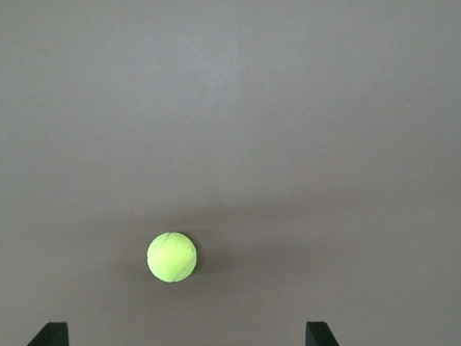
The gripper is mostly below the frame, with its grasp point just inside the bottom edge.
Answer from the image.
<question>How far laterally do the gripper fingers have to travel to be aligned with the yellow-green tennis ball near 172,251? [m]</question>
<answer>left: 0.043 m</answer>
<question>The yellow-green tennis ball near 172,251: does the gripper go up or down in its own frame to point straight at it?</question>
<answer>down</answer>
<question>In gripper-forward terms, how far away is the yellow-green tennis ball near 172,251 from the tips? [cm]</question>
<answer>about 34.5 cm</answer>
